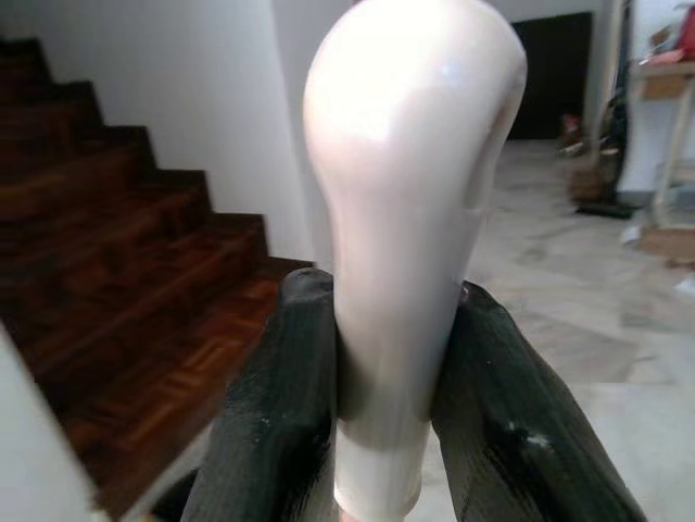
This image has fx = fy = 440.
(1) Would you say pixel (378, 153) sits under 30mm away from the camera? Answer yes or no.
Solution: no
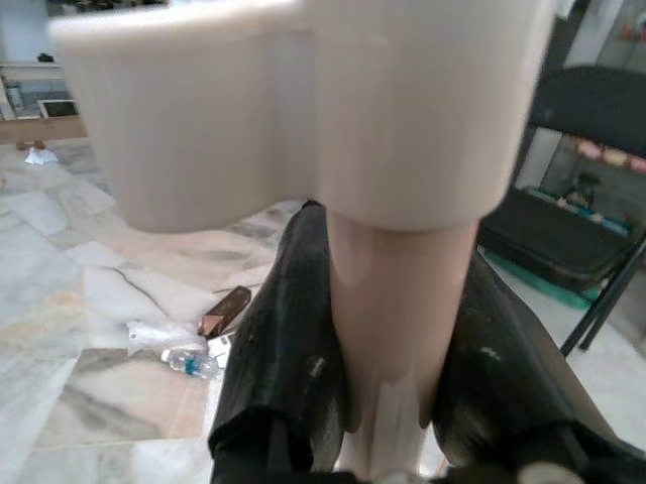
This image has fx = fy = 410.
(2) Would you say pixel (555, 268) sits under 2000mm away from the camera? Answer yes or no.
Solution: yes
